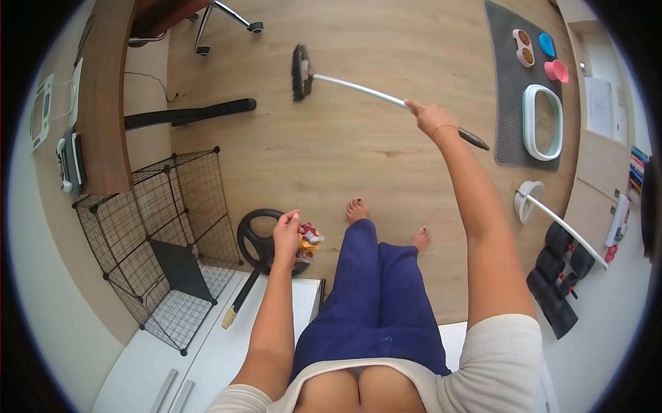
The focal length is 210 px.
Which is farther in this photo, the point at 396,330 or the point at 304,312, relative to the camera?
the point at 304,312

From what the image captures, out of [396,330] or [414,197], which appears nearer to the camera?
[396,330]

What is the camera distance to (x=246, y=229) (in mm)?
1096

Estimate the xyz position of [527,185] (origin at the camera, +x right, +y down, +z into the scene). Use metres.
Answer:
(0.998, -0.120, 0.732)

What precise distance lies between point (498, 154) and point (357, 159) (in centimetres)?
70.6

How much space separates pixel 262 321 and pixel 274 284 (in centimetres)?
8.3

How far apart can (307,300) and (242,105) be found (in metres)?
0.964

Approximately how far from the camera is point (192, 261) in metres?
0.795

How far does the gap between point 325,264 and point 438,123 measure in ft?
3.137

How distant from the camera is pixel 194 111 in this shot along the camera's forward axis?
0.831 meters

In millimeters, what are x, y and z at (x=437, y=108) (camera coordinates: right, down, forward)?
(215, -208, 363)

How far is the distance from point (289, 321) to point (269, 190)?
2.382 feet

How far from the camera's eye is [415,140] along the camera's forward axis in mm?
834

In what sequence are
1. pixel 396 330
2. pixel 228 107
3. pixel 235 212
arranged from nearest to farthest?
1. pixel 396 330
2. pixel 228 107
3. pixel 235 212

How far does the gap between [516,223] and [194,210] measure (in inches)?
66.78

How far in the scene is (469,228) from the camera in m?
0.266

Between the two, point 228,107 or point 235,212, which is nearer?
point 228,107

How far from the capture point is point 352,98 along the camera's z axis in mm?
781

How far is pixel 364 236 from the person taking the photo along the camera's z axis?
32.45 inches

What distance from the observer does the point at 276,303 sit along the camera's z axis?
371mm

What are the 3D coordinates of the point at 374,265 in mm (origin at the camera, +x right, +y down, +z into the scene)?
(138, 185, 671)

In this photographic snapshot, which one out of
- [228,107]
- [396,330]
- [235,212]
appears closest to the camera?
[396,330]

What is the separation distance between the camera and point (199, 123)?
2.847 ft
